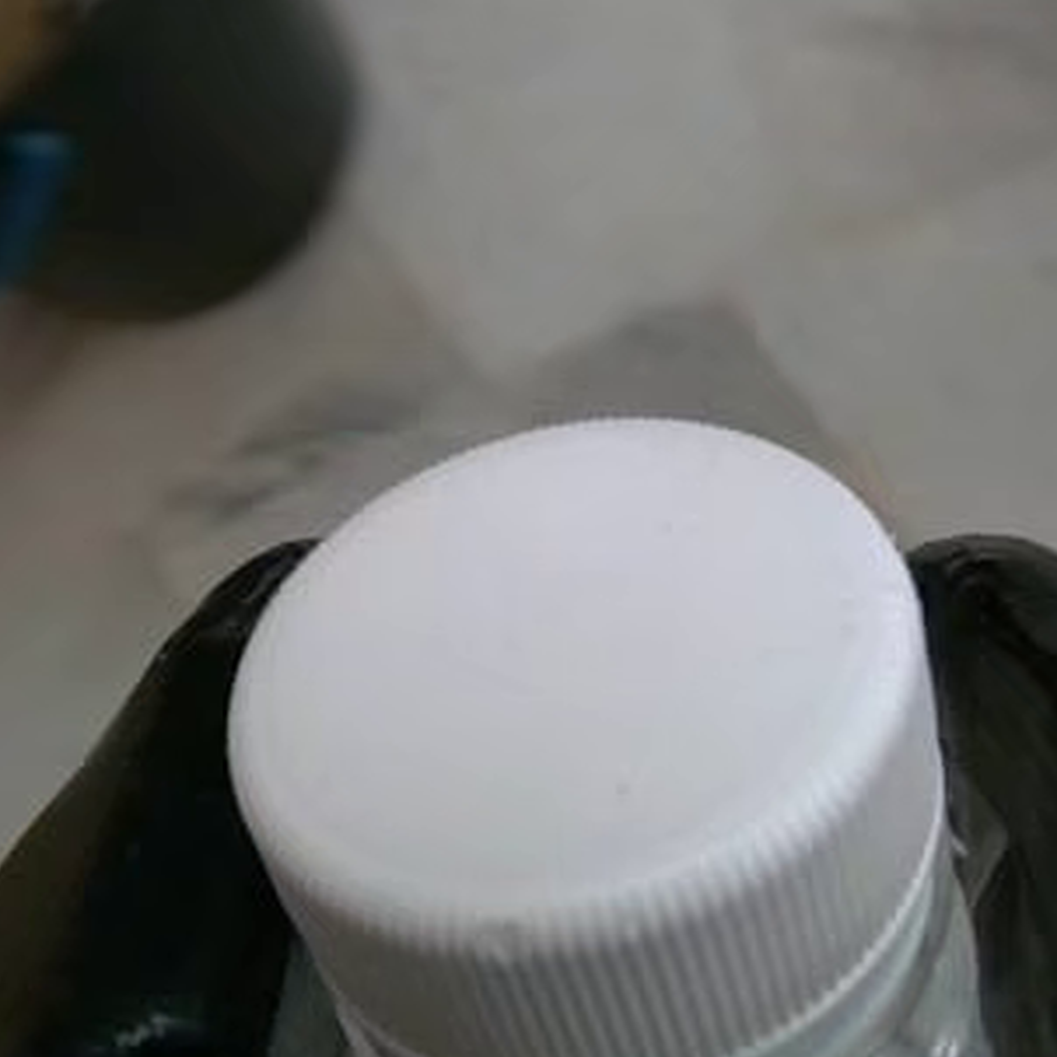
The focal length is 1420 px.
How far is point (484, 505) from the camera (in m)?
0.077
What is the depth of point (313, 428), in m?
0.805
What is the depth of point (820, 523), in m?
0.073
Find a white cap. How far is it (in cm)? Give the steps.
Position in the image: (582, 729)
Edge pixels: (256, 836), (936, 745)
Size in the image = sqrt((936 - 256)^2 + (836 - 745)^2) = 686 px
True size: about 3.2 cm
Distance = focal length * true size / size in the image = 1420 * 3.2 / 686 = 6.6 cm
